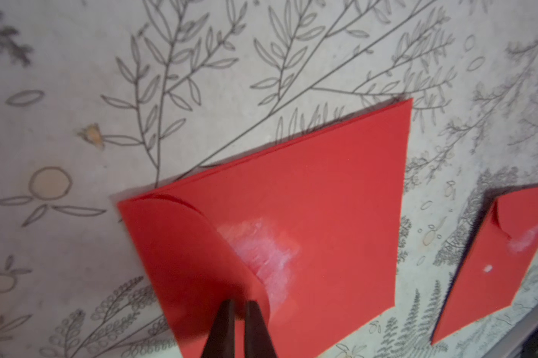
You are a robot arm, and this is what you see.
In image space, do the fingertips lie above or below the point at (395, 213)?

below

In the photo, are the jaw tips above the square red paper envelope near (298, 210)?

no

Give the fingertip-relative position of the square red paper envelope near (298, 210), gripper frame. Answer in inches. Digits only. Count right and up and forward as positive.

(+0.7, +1.3, +0.5)

